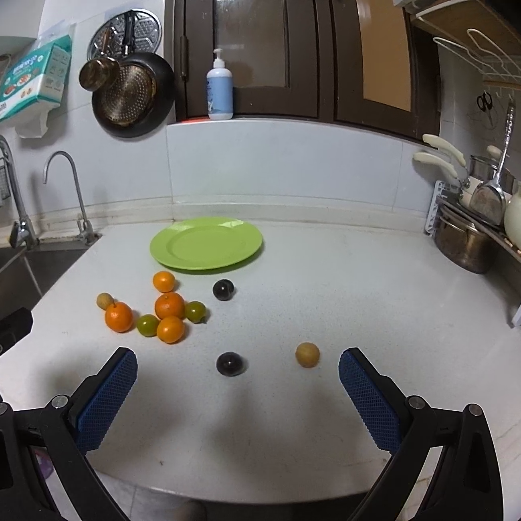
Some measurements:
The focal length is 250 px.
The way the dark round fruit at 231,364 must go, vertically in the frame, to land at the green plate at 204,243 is up.
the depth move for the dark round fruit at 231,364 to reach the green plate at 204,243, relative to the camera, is farther
